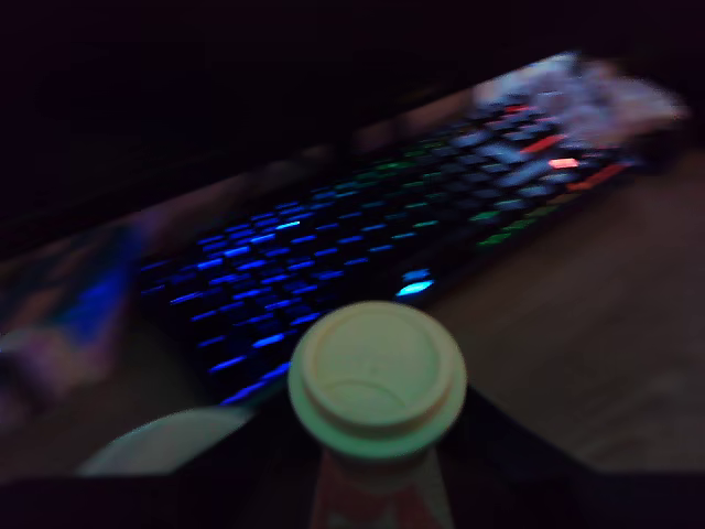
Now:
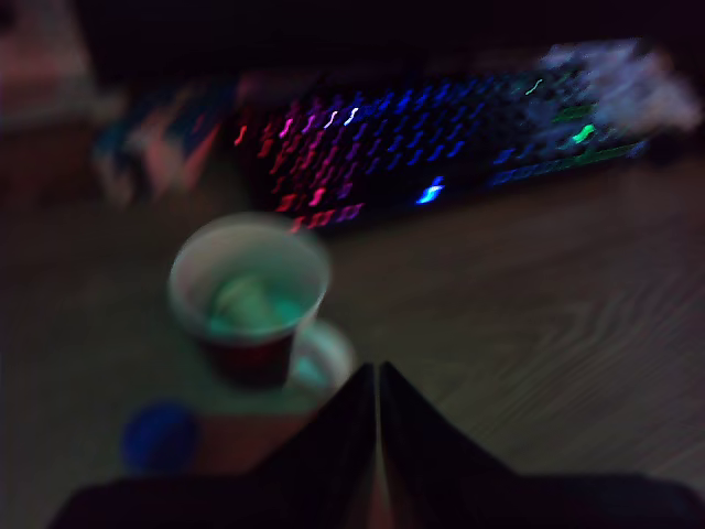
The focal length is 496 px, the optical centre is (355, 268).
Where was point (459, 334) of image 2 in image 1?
hidden
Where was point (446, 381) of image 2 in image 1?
out of view
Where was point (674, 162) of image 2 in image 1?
[671, 165]
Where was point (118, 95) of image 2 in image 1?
out of view
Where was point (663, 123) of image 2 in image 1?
[642, 127]
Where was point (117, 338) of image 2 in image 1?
out of view
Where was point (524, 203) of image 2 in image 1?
[529, 263]
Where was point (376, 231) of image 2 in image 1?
hidden
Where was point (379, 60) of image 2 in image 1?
[292, 147]
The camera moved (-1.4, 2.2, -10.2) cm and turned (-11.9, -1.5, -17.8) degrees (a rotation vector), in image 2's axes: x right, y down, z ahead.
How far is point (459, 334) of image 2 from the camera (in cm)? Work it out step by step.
In image 1: hidden, so can't triangulate
Depth by eye ≈ 34.9 cm
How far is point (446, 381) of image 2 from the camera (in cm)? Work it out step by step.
In image 1: out of view, so can't triangulate
Depth by eye ≈ 32.6 cm
